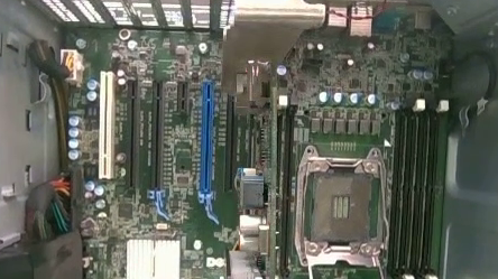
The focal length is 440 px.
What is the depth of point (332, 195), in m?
0.376
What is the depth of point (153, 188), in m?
0.368
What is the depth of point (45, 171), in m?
0.338
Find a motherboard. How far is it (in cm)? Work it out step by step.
Pixel: (174, 160)
Opposite edges: (74, 196), (441, 191)
Span in pixels = √((441 − 74)² + (196 − 191)²) = 367 px
True span ≈ 30.9 cm
Depth = focal length × true span ÷ span in pixels = 440 × 30.9 ÷ 367 = 37.0 cm
